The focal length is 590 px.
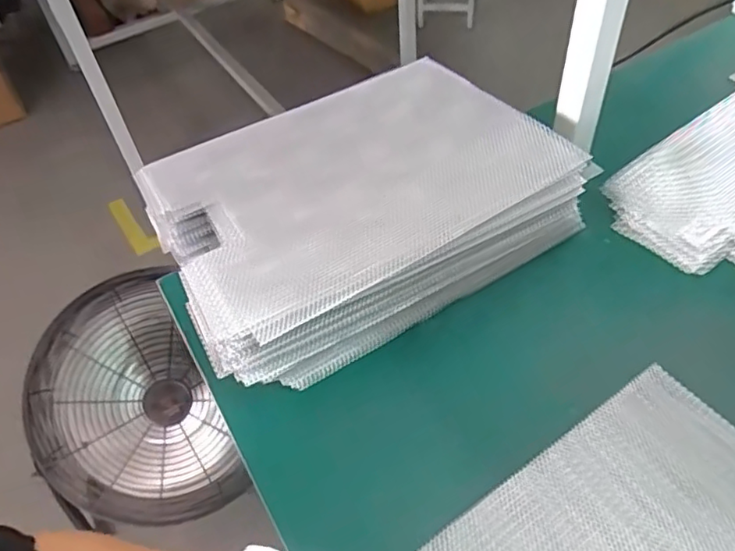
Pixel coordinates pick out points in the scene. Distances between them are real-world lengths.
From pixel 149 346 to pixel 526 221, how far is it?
29.23 inches

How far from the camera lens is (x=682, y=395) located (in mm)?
459

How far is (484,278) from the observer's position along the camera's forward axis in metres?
0.544

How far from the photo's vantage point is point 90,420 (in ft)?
3.222

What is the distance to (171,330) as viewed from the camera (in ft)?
3.356

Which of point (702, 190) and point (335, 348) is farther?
point (702, 190)

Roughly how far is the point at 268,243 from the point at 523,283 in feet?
0.791

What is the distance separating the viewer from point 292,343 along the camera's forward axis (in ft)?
1.510

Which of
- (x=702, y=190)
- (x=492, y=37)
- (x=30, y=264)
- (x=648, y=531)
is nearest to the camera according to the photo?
(x=648, y=531)

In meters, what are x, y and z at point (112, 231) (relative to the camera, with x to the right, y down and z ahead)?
(-0.772, -0.134, 1.802)

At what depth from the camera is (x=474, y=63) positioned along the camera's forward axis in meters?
2.335

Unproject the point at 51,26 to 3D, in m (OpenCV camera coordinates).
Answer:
(-1.057, -0.832, 1.991)

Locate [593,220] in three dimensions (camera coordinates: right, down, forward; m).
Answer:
(0.227, -0.055, 0.599)

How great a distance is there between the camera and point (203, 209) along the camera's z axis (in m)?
0.536

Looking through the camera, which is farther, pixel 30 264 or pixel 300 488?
pixel 30 264

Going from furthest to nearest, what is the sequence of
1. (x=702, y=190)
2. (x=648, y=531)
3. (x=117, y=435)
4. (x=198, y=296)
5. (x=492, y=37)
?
(x=492, y=37), (x=117, y=435), (x=702, y=190), (x=198, y=296), (x=648, y=531)

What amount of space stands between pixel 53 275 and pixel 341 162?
5.355 ft

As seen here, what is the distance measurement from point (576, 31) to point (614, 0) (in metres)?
0.038

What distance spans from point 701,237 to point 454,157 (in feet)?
0.794

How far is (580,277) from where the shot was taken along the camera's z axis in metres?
0.560

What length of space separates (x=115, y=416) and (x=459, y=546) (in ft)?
2.479

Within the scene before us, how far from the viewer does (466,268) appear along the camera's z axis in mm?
515

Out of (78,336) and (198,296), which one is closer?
(198,296)
